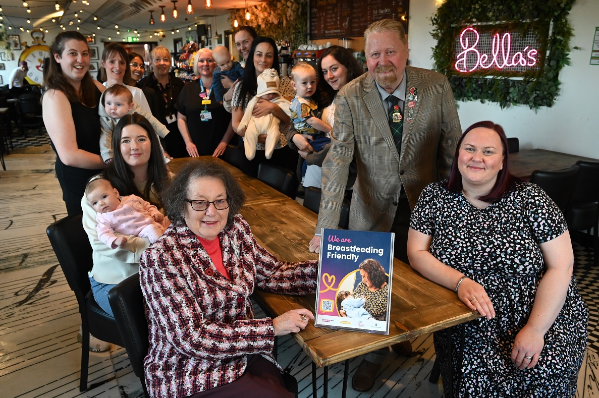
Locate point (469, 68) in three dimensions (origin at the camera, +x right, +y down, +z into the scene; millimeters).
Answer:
(2053, -1583, 5588)

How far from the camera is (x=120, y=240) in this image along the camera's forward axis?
2092 mm

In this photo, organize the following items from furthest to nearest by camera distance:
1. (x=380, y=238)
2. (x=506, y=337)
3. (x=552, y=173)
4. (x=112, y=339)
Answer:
(x=552, y=173) → (x=112, y=339) → (x=506, y=337) → (x=380, y=238)

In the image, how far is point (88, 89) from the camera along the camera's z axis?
120 inches

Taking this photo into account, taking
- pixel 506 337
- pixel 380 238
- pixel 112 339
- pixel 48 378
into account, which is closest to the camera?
pixel 380 238

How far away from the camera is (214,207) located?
1733 millimetres

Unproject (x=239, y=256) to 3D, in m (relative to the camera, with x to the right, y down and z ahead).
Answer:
(-0.24, 0.23, 1.87)

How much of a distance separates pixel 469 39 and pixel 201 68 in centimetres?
319

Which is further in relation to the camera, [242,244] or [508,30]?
[508,30]

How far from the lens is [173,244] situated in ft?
5.45

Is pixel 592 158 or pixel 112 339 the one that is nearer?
pixel 112 339

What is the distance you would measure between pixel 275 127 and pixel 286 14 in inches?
261

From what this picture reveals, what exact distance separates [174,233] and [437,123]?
142 cm

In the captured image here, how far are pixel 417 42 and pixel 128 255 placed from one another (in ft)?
17.7

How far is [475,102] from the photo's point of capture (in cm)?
566

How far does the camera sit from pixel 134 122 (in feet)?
8.28

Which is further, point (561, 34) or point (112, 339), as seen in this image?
point (561, 34)

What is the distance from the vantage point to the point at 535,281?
1882mm

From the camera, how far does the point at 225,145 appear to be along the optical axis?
4598mm

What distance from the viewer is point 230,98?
426 centimetres

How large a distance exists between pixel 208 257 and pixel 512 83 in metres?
4.53

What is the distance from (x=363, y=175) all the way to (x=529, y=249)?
0.91 metres

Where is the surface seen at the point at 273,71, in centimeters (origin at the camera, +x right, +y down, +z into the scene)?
(-22, -105, 381)
